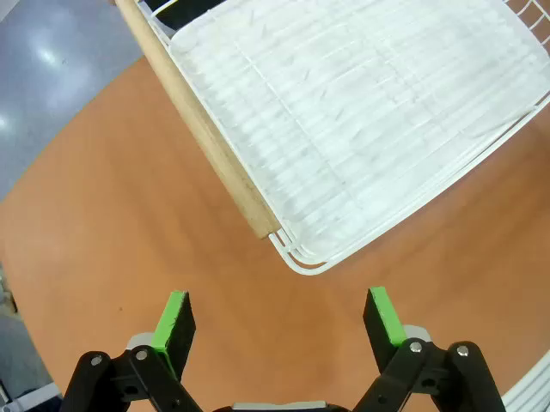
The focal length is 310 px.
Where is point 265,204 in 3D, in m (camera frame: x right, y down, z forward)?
(-0.005, -0.003, 0.177)

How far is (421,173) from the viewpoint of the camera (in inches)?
11.15

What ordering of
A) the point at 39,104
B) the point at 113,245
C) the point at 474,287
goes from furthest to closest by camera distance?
1. the point at 39,104
2. the point at 113,245
3. the point at 474,287

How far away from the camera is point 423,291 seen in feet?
0.895

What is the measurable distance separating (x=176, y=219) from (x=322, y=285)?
0.162 metres

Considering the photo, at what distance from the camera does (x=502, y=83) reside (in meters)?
0.280

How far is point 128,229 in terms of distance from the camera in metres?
0.319

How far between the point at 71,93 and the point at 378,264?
5.355ft

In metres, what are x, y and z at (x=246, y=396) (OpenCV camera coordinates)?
(-0.030, 0.193, 0.284)

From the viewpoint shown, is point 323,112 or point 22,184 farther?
point 22,184

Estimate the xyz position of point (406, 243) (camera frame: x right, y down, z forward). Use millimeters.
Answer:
(126, 31, 280)

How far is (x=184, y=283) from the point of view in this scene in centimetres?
30.4

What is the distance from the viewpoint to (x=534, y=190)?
10.39 inches

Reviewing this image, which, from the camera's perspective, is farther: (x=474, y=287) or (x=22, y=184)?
(x=22, y=184)

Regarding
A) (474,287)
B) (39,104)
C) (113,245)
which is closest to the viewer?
(474,287)

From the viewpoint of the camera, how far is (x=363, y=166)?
0.959ft

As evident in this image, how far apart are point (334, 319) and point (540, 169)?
295 millimetres

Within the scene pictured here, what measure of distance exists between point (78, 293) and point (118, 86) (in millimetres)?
264

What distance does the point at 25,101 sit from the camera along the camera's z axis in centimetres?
131.5

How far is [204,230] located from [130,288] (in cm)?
11.0

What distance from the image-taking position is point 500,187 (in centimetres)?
27.1

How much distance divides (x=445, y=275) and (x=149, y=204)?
0.315 metres
